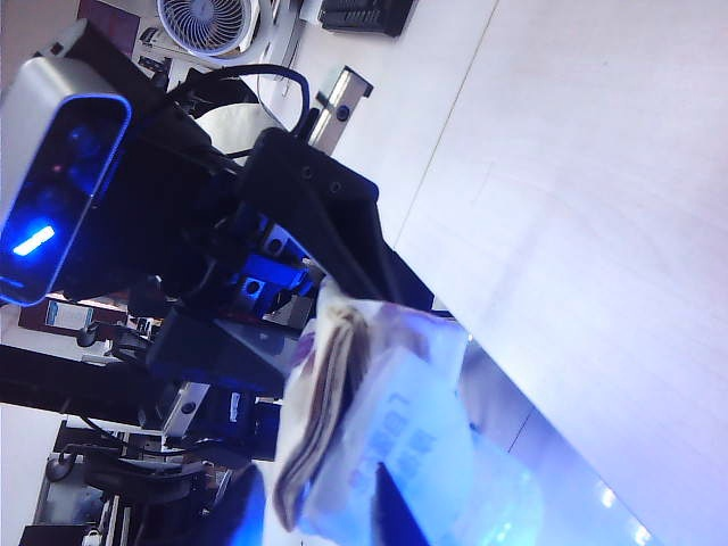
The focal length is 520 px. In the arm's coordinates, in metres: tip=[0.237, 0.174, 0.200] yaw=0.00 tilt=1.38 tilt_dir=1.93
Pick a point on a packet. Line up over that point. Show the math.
Packet: pixel (421, 431)
Where the gripper would land: (369, 480)
Gap right in the picture ≈ 0.003 m
Gap up in the picture ≈ 0.010 m
Picture right, in the arm's axes = (cos(yaw), sin(yaw)) = (cos(0.00), sin(0.00)) = (1.000, 0.000)
Picture up, in the arm's axes = (-sin(yaw), cos(yaw)) = (0.000, 1.000)
Move = gap right × picture right + gap up × picture up = 0.003 × (1.000, 0.000) + 0.010 × (0.000, 1.000) = (0.003, 0.010) m
Goal = tip + move = (0.237, 0.174) + (0.003, 0.010) = (0.240, 0.184) m
Distance to move = √(0.003² + 0.010²) = 0.010 m
Lined up before moving (within 0.02 m)? 0.010 < 0.02, so yes
